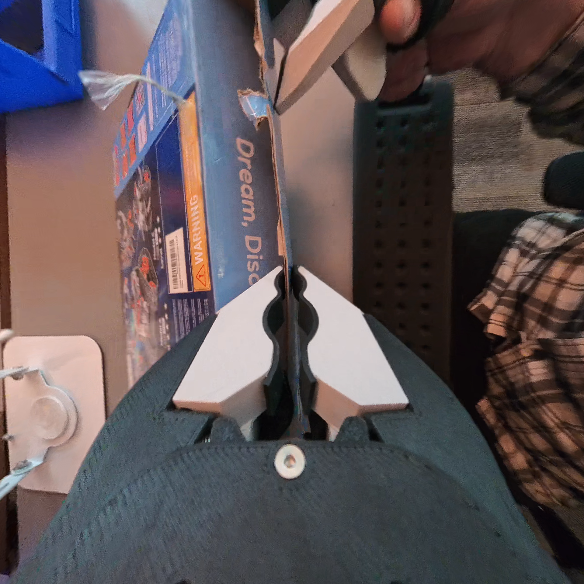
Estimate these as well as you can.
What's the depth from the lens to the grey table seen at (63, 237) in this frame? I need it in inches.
13.7 in.
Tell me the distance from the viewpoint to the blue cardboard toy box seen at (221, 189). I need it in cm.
12.5 cm.
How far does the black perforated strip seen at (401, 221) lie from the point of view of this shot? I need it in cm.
25.9 cm.
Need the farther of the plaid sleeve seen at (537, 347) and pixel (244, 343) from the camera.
The plaid sleeve seen at (537, 347).
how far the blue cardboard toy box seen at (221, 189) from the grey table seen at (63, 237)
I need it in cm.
36.4 cm.
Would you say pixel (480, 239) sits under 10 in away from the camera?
No.
